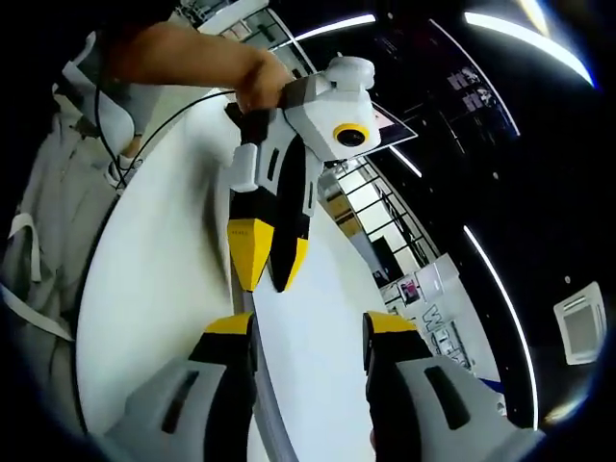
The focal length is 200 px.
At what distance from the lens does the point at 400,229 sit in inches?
220.31

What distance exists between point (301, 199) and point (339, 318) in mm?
210

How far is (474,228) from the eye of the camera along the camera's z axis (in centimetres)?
293.8

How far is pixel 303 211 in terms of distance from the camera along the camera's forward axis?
0.172 metres

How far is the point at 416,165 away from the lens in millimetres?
4142

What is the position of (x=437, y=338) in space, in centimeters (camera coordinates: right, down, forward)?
(298.6, 256.8, 349.9)

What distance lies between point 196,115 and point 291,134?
0.569 ft

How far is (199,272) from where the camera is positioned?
0.396ft

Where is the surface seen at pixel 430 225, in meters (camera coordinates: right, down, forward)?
(3.443, -0.062, 5.007)

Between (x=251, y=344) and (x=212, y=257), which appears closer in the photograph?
(x=251, y=344)

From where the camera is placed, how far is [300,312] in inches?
7.30

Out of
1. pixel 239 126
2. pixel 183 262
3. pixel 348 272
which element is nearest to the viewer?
pixel 183 262

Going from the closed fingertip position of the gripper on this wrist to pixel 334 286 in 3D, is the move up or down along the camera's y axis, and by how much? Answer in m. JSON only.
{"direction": "down", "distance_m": 0.053}

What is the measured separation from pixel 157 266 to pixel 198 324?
0.042 m

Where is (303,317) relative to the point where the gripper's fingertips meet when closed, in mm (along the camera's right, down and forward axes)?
(-16, 32, 57)

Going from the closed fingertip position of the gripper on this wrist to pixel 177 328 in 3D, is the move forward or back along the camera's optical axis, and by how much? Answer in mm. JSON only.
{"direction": "back", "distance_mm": 45}

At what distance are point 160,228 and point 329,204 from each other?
606.2cm

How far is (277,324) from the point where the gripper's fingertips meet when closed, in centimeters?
4.1

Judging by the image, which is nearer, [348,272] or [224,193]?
[224,193]

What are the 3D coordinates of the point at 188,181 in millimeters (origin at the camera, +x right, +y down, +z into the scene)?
(-105, -41, 151)

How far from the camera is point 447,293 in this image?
409.3 centimetres

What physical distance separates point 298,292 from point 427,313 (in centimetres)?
541.4

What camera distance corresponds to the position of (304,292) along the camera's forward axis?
22.1cm

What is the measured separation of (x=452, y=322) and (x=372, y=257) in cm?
276.1

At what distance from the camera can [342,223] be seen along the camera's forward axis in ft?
19.108

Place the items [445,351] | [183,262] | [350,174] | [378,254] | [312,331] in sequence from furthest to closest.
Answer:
[350,174] → [378,254] → [445,351] → [312,331] → [183,262]

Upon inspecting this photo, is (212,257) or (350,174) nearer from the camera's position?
(212,257)
